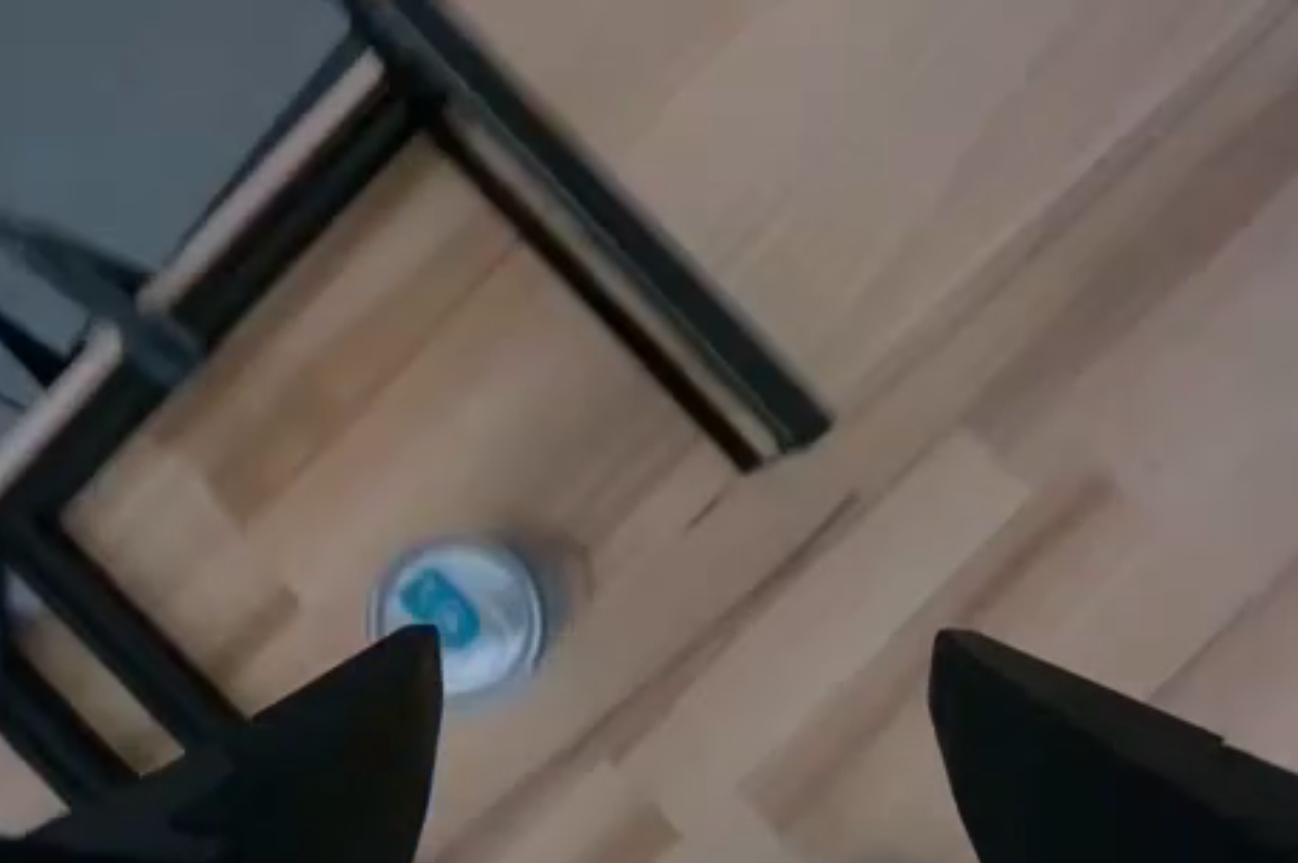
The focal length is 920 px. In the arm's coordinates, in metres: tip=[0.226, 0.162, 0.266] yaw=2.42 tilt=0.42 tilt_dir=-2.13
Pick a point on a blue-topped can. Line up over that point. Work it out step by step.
Blue-topped can: at (461, 586)
Where the gripper would land: (699, 609)
Error right in the image ≈ -0.069 m
Error up in the image ≈ 0.011 m
Image right, in the arm's axes = (cos(yaw), sin(yaw)) = (cos(2.42), sin(2.42)) = (-0.751, 0.661)
Image up, in the arm's axes = (-sin(yaw), cos(yaw)) = (-0.661, -0.751)
Move = error right × image right + error up × image up = -0.069 × (-0.751, 0.661) + 0.011 × (-0.661, -0.751) = (0.045, -0.054) m
Goal = tip + move = (0.226, 0.162) + (0.045, -0.054) = (0.271, 0.108) m
Distance to move = √(0.045² + (-0.054)²) = 0.070 m
Lined up before moving (within 0.02 m)? 0.070 ≥ 0.02, so no
